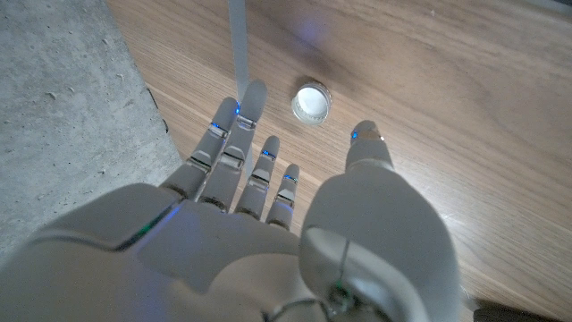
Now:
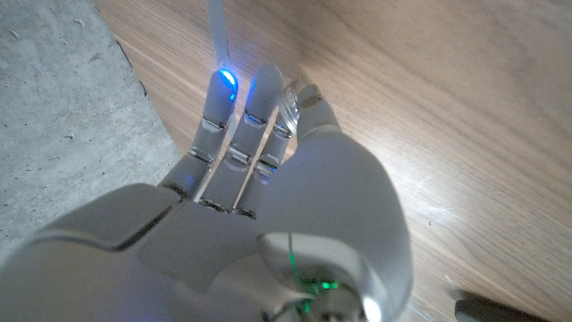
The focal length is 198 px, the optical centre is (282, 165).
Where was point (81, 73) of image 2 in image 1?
[117, 117]
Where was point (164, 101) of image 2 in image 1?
[184, 136]
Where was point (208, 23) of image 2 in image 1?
[234, 73]
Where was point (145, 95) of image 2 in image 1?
[166, 131]
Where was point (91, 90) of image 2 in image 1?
[123, 130]
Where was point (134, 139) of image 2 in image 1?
[154, 172]
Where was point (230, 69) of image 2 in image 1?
hidden
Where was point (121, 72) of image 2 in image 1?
[149, 113]
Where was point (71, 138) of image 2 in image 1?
[102, 173]
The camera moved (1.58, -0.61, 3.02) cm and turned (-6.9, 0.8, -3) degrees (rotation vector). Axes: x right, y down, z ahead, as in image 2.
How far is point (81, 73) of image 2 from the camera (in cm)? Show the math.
In image 1: (117, 117)
Lens distortion: small, but non-square pixels can throw off triangulation
Estimated depth ~ 30.0 cm
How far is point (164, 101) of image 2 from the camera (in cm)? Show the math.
In image 1: (184, 136)
Lens distortion: small
Corrected for the turn = (184, 136) rotated by (6.9, -0.8, 3) degrees = (180, 105)
Parallax in x = 180 - 164 = 16 px
Pixels from centre = 180 - 282 = -102 px
Depth = (focal length * move right - pixels from centre * move ahead) / parallax = (198 * 1.58 - (-102) * 3.02) / 16 = (312.84 - (-308.04)) / 16 = 620.88 / 16 = 38.8 cm
